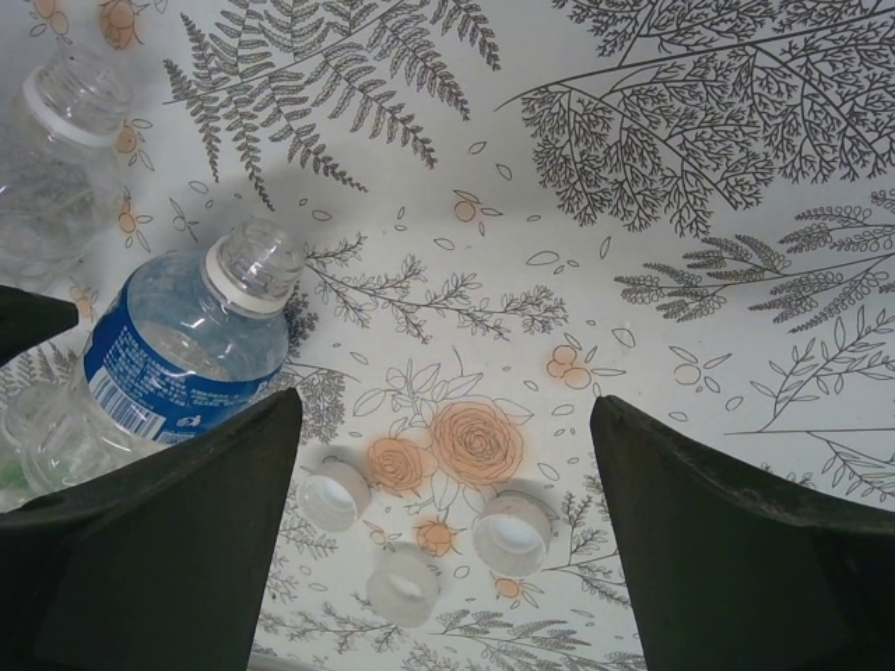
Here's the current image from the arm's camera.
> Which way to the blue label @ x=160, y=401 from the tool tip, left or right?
left
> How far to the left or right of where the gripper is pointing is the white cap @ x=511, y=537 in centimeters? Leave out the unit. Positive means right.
2.6
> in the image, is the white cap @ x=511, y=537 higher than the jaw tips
no
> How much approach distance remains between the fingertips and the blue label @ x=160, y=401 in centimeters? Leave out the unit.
2.4
